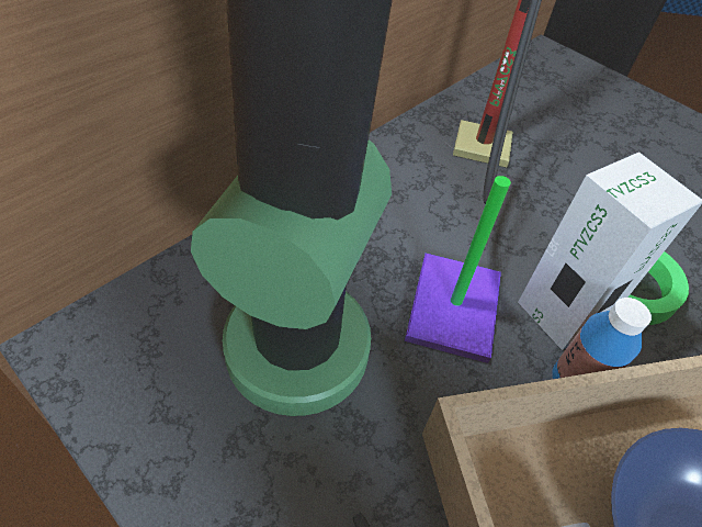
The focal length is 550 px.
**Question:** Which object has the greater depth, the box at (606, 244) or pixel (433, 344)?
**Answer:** pixel (433, 344)

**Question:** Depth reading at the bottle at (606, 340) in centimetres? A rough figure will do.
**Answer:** 48 centimetres

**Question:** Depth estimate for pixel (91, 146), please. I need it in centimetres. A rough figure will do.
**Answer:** 48 centimetres

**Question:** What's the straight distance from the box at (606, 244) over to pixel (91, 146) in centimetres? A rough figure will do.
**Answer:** 46 centimetres

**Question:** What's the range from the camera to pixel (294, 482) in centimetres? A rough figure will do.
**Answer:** 48 centimetres

